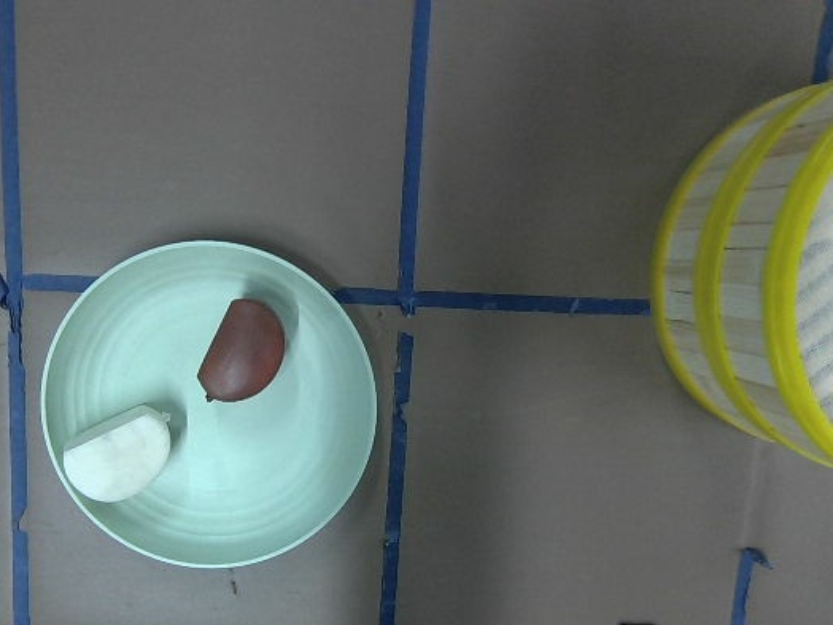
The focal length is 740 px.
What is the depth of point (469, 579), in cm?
49.5
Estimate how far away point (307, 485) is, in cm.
46.9
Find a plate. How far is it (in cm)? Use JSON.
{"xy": [294, 479], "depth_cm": 47.2}
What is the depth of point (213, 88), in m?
0.44
